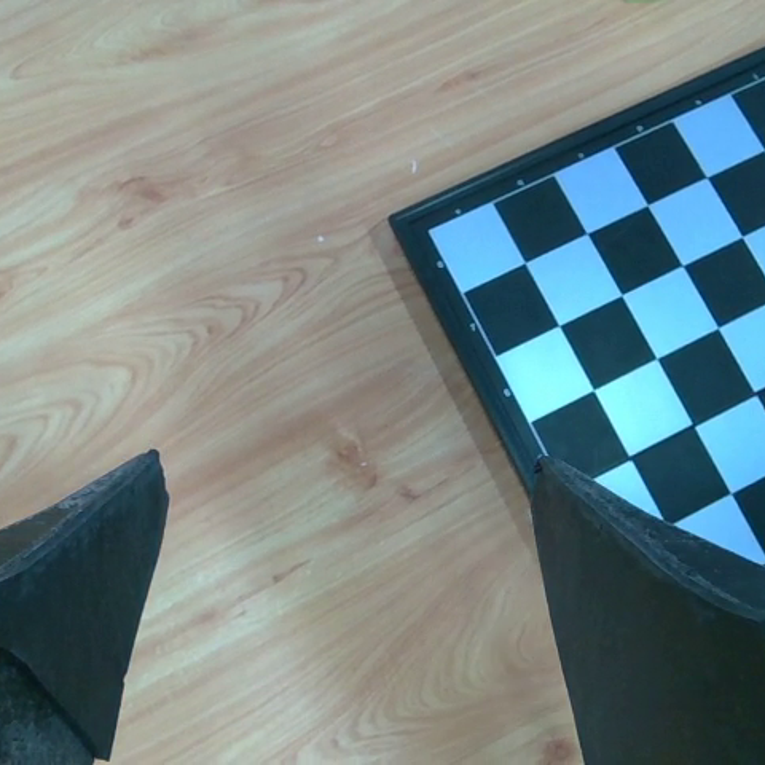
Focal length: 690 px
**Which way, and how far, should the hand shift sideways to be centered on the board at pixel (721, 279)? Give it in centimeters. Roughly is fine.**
right by 18 cm

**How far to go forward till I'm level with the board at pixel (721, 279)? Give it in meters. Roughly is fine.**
0.18 m

